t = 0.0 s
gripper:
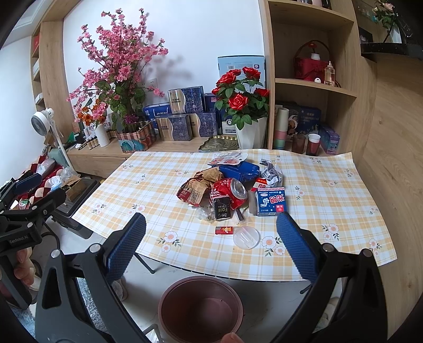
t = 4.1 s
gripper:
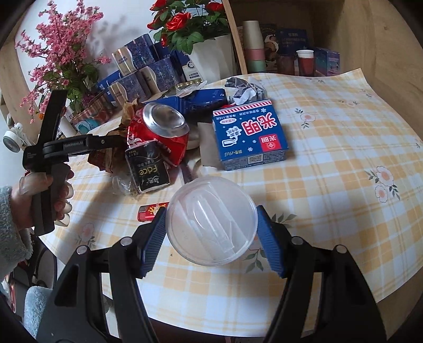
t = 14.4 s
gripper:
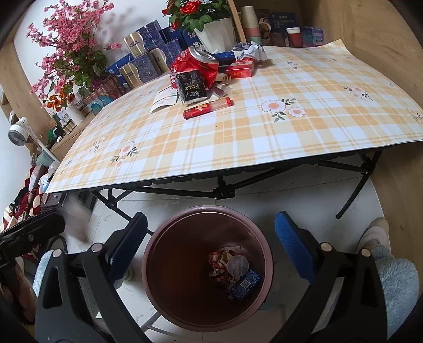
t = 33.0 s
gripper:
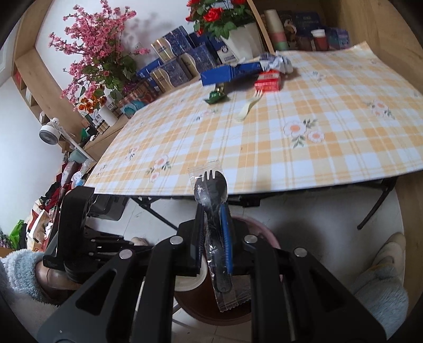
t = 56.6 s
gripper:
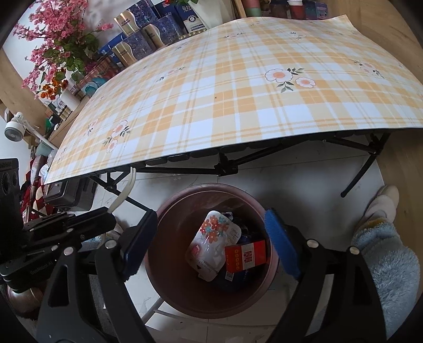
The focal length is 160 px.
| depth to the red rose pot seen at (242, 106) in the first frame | 599 millimeters |
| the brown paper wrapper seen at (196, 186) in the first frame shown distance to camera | 479 millimeters |
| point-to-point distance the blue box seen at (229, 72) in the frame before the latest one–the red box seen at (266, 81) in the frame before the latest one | 89 millimeters |
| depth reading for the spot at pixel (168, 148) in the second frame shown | 226 millimeters |
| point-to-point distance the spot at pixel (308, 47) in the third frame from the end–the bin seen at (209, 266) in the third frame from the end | 965 millimeters |
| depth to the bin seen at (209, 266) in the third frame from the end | 432 millimeters |
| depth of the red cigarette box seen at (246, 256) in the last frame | 294 millimeters |
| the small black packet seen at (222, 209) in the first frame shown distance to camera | 449 millimeters |
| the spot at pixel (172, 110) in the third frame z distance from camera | 316 millimeters |
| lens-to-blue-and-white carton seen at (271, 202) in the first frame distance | 436 millimeters |
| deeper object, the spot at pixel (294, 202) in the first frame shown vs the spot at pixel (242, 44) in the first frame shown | the spot at pixel (242, 44) in the first frame shown |
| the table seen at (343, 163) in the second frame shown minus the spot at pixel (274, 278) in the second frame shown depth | 55 millimeters |
